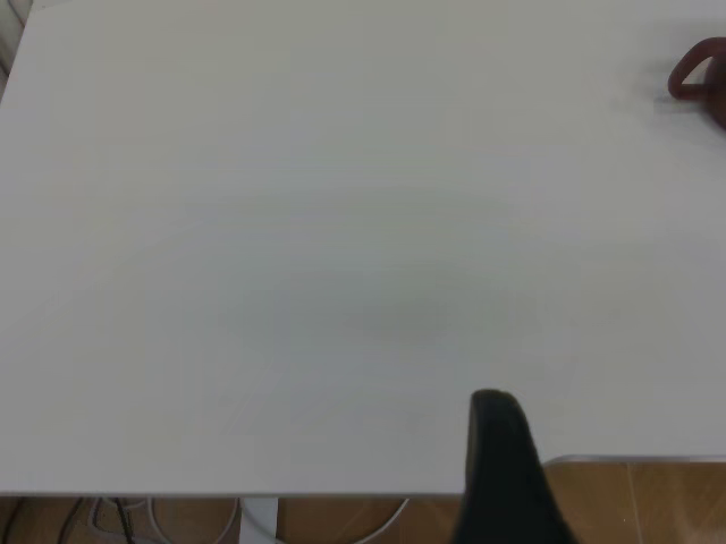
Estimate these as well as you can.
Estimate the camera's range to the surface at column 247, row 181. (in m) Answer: 0.559 meters.
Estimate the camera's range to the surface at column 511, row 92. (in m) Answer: 0.596 meters.
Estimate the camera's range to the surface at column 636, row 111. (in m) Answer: 0.585 meters.
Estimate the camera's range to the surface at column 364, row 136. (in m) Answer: 0.577 meters.
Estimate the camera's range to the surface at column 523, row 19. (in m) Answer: 0.632 meters.
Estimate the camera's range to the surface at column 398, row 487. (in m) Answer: 0.452 meters.
